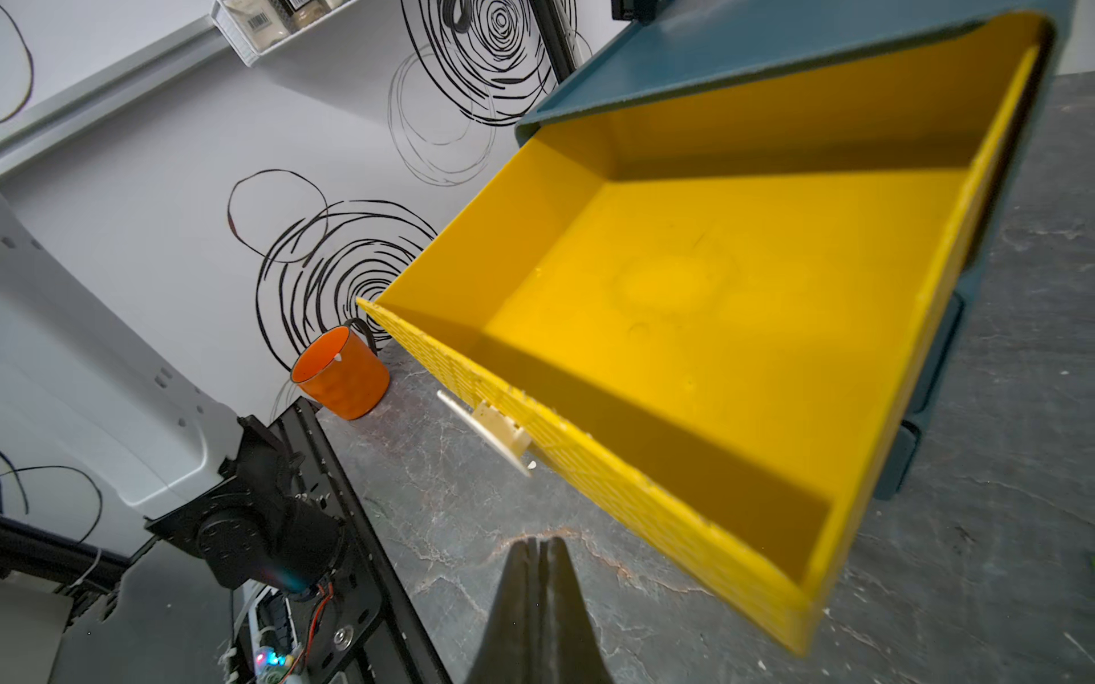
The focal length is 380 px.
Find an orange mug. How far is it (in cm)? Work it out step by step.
Pixel: (340, 374)
Endpoints: (316, 339), (378, 401)
Size in pixels = √((378 - 316)² + (401 - 339)²) = 88 px
Physical size ≈ 11.4 cm
Distance from the camera = focal length × physical size / size in pixels = 380 × 11.4 / 88 = 49.2 cm
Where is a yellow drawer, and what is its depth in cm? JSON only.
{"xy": [686, 288], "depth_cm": 17.6}
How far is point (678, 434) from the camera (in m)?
0.145
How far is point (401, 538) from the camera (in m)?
0.351
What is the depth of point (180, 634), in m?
0.391
